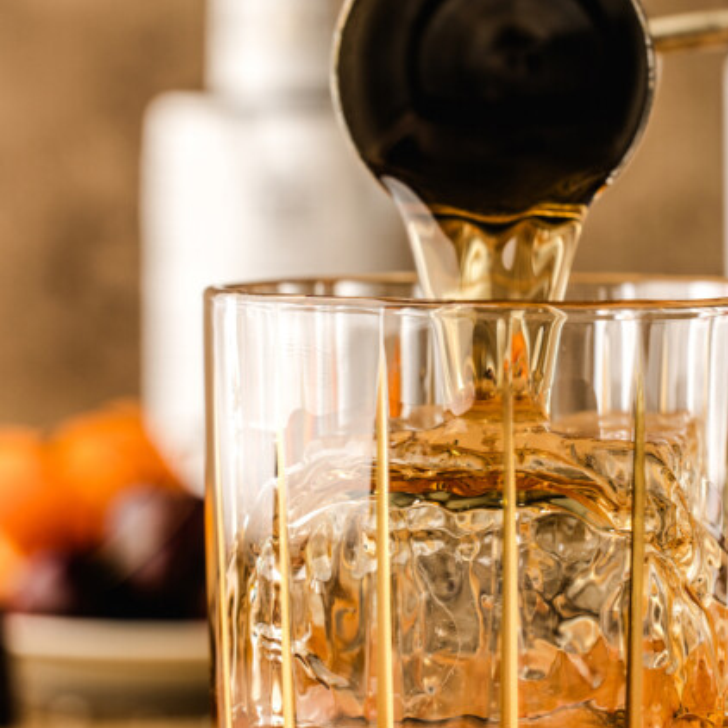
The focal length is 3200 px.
- depth at the black jigger cup near (495, 68): 40.7 centimetres
- the short cocktail glass near (518, 656) range from camera: 38.7 centimetres
- depth at the blurred bottle near (256, 94): 62.5 centimetres
- depth at the spot at (81, 206): 68.0 centimetres
